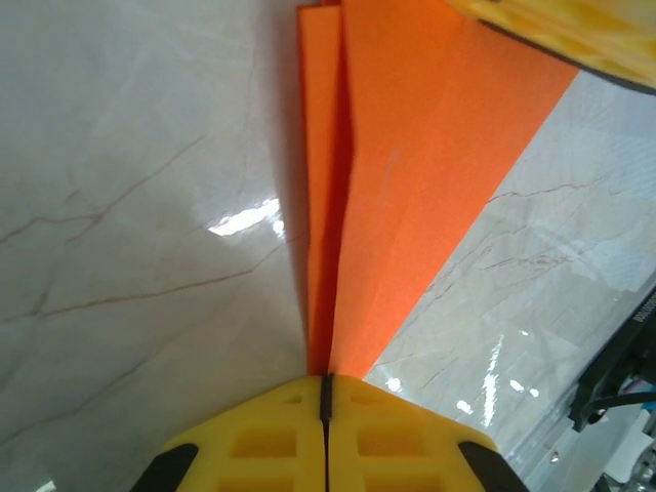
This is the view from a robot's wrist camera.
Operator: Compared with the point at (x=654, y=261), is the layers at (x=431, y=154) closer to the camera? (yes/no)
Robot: yes
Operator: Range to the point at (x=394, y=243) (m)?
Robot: Estimated at 0.089 m.
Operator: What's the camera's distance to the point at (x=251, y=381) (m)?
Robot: About 0.079 m.
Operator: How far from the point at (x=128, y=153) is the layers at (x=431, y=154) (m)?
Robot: Approximately 0.059 m.
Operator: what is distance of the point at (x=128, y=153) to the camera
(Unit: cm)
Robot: About 5.0 cm.
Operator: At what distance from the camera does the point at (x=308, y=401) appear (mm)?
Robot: That's 76 mm.
